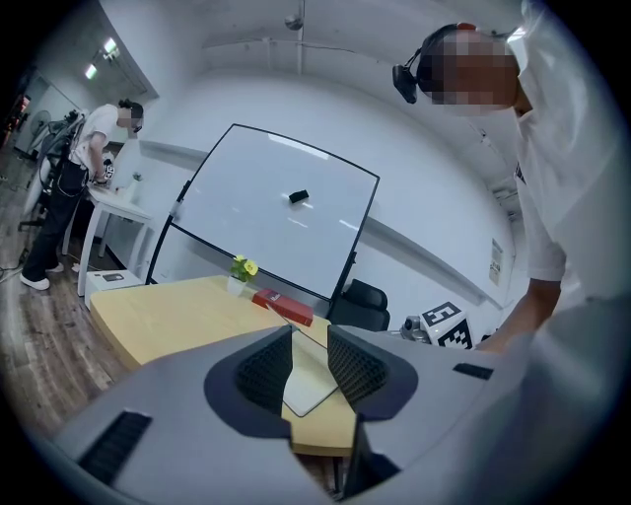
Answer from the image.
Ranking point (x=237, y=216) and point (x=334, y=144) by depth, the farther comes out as point (x=334, y=144).
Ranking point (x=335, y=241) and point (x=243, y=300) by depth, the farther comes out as point (x=335, y=241).
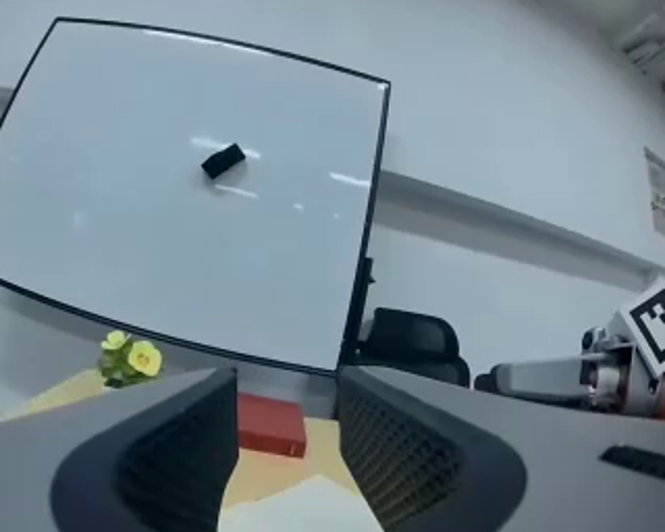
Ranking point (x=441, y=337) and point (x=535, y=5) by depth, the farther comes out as point (x=535, y=5).
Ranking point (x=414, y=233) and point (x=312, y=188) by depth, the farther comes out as point (x=414, y=233).
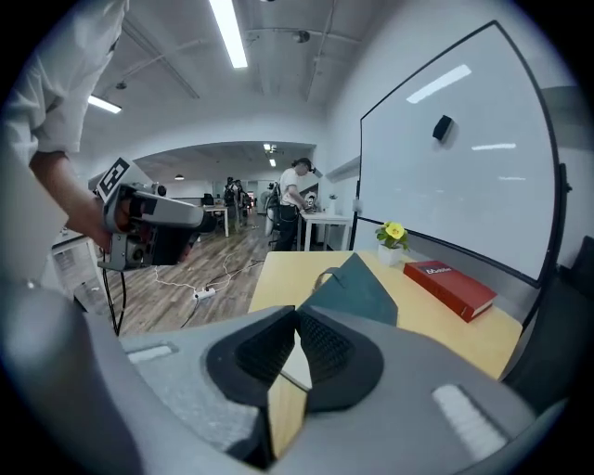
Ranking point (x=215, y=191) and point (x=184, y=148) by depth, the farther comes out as point (x=215, y=191).
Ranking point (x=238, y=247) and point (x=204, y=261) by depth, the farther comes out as point (x=238, y=247).
